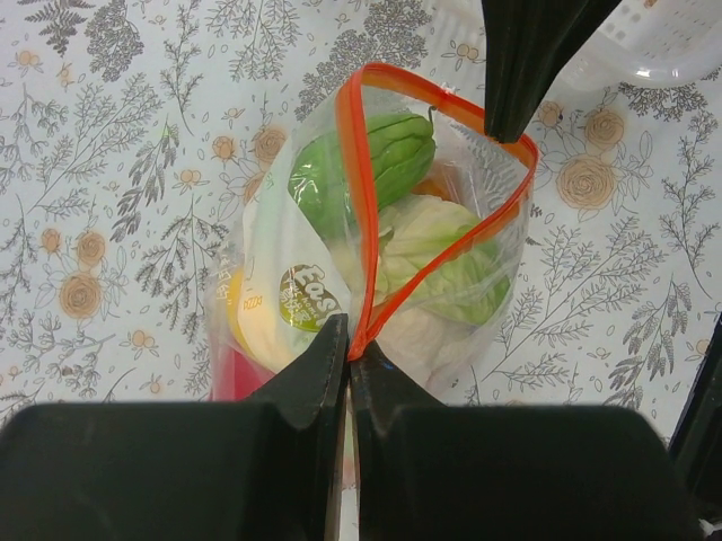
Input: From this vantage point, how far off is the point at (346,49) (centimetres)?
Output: 34.7
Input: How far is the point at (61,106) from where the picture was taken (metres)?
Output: 0.382
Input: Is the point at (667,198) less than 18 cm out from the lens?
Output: no
